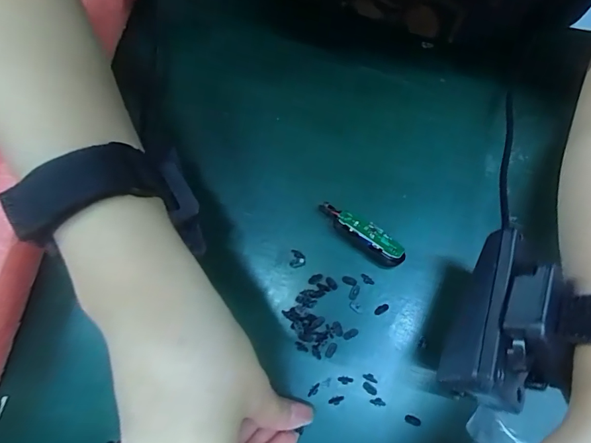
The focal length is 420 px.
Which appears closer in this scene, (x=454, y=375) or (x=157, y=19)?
(x=454, y=375)

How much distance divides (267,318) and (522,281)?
14.9 centimetres

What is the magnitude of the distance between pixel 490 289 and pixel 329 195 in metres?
0.14

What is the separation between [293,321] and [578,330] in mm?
154

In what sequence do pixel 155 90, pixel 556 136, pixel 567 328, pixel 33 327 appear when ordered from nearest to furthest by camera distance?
1. pixel 567 328
2. pixel 556 136
3. pixel 33 327
4. pixel 155 90

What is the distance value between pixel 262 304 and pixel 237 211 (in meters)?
0.06

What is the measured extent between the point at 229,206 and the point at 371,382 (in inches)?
5.38

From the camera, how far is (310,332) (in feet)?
0.80

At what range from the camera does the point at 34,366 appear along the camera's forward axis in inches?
10.58

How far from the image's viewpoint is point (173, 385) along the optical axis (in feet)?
0.54

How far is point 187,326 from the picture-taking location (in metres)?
0.17

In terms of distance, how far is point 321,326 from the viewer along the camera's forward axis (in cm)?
24.2

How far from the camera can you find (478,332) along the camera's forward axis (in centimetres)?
14.8

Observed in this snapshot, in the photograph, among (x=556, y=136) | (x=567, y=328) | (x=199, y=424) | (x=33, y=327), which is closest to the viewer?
(x=567, y=328)

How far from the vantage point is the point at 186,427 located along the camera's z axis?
0.534 ft

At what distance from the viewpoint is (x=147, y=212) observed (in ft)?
0.60

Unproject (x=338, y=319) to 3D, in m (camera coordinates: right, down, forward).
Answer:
(0.026, 0.058, 0.242)

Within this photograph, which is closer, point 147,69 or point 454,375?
point 454,375

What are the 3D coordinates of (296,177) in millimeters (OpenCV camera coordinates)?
(2, -28, 277)

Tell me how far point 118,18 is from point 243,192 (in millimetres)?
150

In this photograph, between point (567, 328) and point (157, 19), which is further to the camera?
point (157, 19)

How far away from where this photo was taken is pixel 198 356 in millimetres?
166

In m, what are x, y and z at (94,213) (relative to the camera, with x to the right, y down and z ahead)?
(-0.076, -0.003, 0.179)
